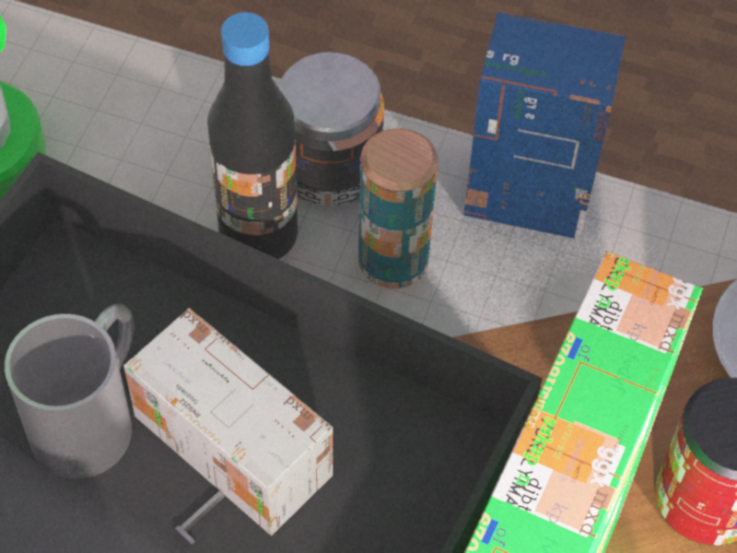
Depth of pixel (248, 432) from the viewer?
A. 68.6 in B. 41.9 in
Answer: B.
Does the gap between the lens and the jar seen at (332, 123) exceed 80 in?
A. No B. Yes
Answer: A.
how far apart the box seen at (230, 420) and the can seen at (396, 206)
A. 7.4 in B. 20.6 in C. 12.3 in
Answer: A.
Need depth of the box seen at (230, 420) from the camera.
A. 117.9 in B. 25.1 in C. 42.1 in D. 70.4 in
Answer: C.
